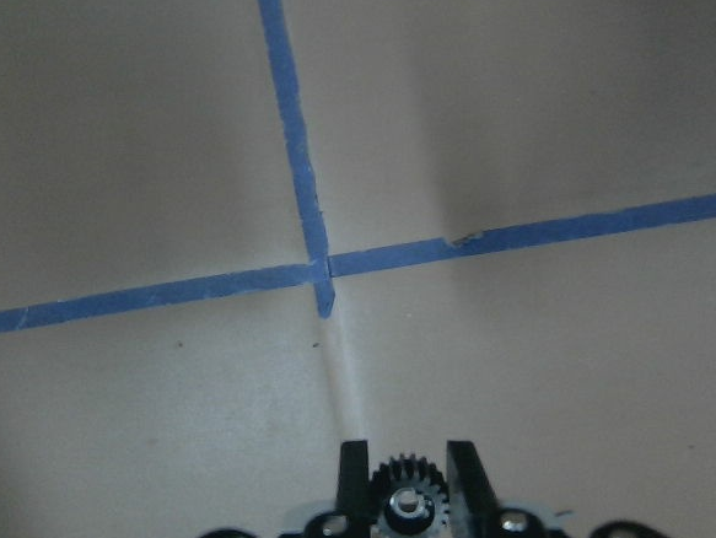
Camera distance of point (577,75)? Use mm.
approximately 229 mm

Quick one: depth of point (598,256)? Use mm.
approximately 244 mm

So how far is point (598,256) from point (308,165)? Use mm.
approximately 130 mm

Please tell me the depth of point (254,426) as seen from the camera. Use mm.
approximately 268 mm

